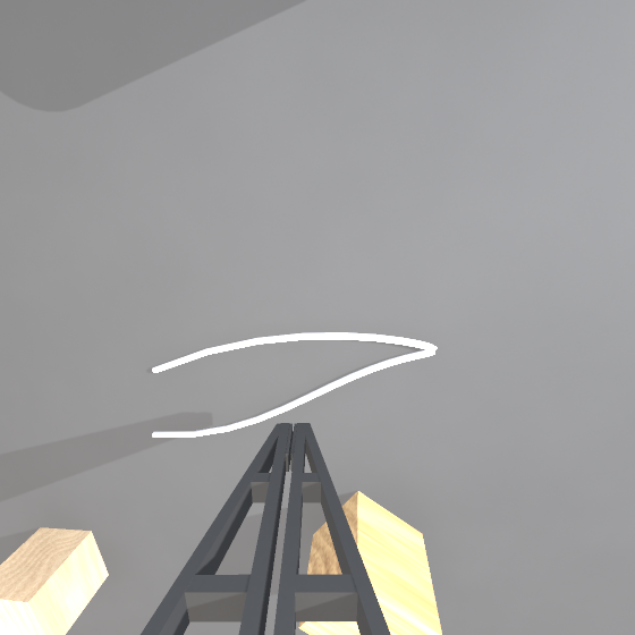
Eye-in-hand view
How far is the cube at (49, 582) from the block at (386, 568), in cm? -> 19.7cm
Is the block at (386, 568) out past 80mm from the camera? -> yes
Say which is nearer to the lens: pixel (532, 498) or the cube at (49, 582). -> pixel (532, 498)
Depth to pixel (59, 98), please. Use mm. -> 127mm
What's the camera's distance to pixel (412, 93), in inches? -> 4.3in
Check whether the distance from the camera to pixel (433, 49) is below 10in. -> yes
